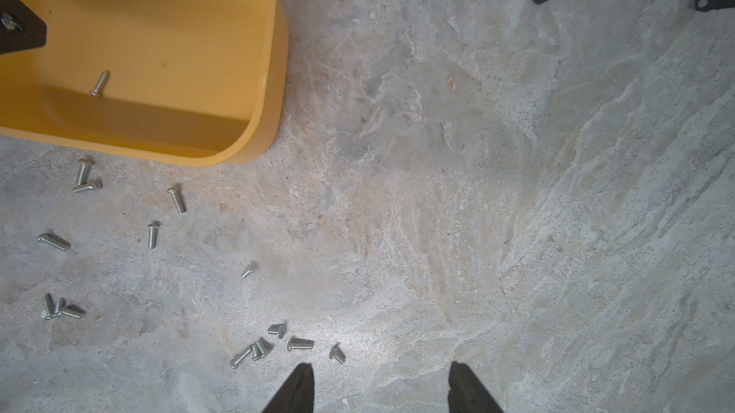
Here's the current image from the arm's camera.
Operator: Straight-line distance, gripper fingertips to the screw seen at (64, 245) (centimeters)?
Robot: 35.7
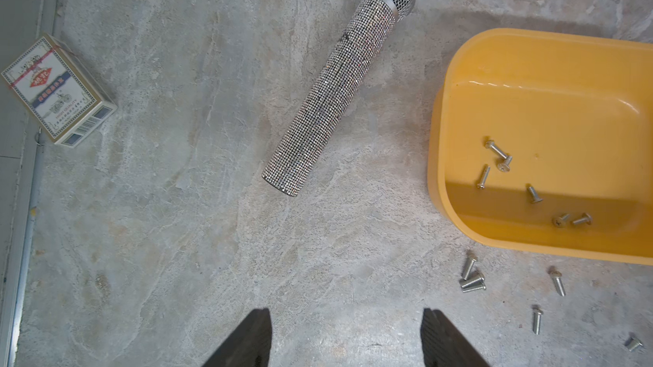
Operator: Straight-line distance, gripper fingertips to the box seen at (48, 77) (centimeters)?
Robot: 35.0
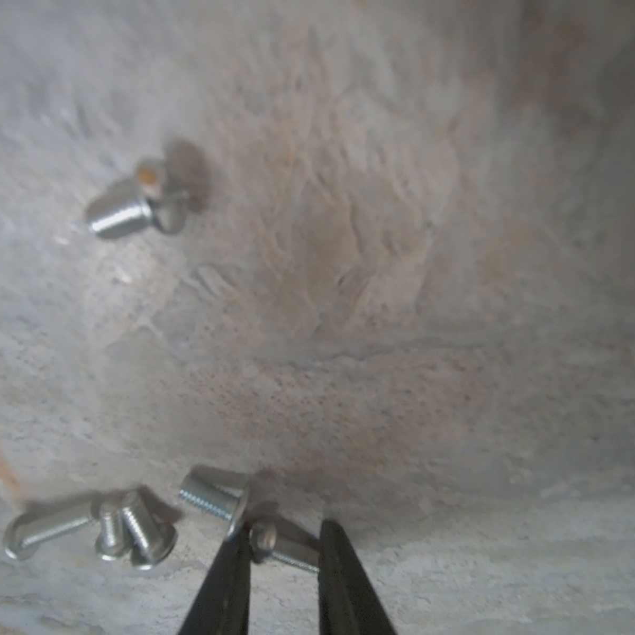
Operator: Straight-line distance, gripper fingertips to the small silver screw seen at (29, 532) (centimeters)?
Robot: 6.4
